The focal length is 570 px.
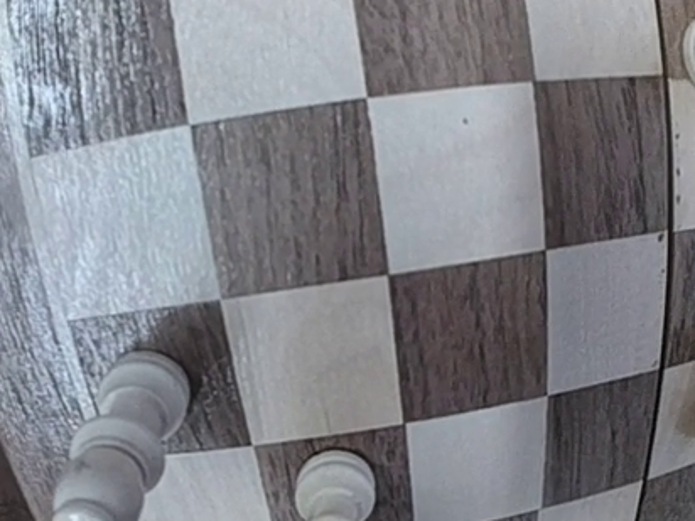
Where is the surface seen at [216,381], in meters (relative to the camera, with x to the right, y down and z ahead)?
(-0.024, 0.022, 0.102)

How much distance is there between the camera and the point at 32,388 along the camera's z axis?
0.325 ft

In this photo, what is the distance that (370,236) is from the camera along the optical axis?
0.320 feet

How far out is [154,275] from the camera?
0.096 metres

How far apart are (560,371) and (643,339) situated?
0.066ft

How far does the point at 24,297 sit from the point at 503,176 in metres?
0.090

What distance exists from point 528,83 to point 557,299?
40 mm

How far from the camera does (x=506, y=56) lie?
0.092 meters

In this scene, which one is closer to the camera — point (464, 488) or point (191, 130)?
point (191, 130)

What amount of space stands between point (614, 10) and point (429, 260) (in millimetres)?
59

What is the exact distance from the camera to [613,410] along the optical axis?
11.2 cm

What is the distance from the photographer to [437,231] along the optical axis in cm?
9.8

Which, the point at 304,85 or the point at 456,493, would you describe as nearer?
the point at 304,85

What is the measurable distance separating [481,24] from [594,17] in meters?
0.022

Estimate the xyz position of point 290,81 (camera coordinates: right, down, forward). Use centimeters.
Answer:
(-0.9, -2.9, 9.0)

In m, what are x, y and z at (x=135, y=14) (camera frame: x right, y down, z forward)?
(-0.035, -0.041, 0.084)

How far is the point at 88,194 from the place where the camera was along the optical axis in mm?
91

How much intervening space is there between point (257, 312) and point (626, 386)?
0.259 feet

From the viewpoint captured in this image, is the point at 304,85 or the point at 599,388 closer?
the point at 304,85

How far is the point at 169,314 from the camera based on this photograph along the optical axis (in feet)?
0.321

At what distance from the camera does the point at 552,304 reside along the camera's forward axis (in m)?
0.104
